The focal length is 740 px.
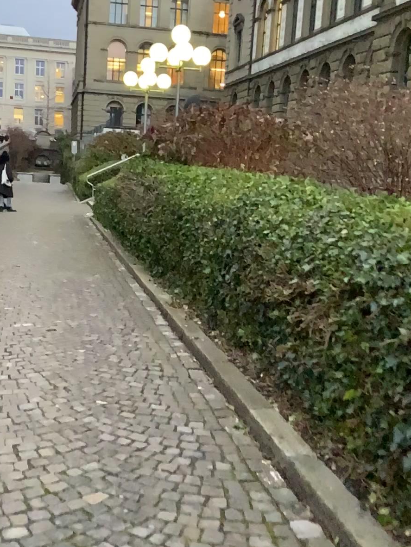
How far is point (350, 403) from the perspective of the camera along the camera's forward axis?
3.61 m

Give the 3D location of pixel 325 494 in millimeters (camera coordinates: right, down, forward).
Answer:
(520, 955, 3223)

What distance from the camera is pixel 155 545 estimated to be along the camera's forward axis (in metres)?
2.83

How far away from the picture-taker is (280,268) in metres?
5.00

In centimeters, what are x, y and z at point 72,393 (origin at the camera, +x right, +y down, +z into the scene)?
(-83, 75, 456)

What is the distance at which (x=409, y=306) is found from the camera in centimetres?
337

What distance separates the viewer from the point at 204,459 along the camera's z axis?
3.71 m

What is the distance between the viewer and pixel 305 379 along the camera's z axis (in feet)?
13.9

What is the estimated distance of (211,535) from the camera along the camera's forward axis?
2.95m

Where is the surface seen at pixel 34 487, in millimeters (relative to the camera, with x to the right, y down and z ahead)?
(-760, 948, 3241)

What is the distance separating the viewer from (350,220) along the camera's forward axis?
459 centimetres

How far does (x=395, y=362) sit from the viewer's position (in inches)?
130
